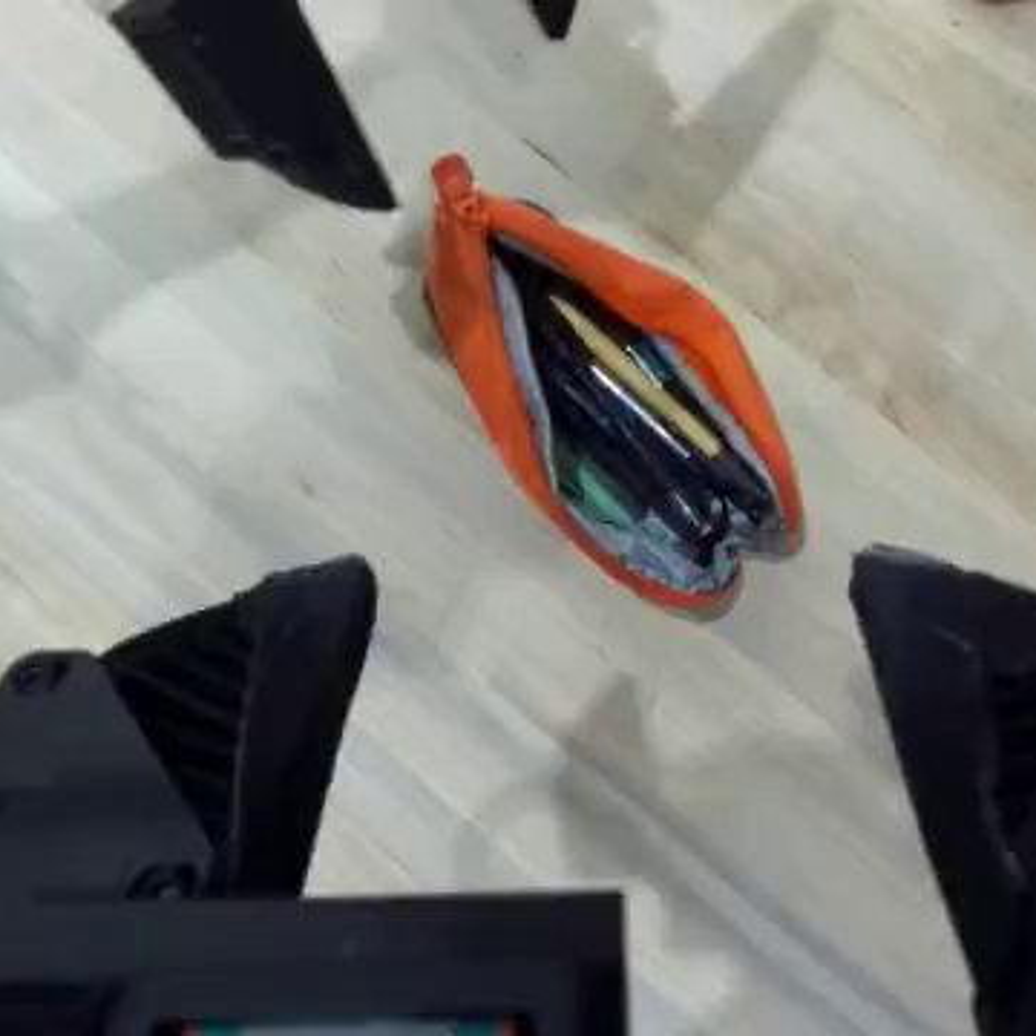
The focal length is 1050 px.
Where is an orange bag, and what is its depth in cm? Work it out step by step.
Position in the image: (502, 248)
Endpoints: (436, 217), (770, 551)
Span in pixels = sqrt((770 - 436)^2 + (551 - 217)^2) = 472 px
True span ≈ 21.7 cm
Distance from the camera = focal length * true span / span in pixels = 1050 * 21.7 / 472 = 48.3 cm
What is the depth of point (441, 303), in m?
0.500
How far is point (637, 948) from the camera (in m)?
0.496
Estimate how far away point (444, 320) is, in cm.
50.5
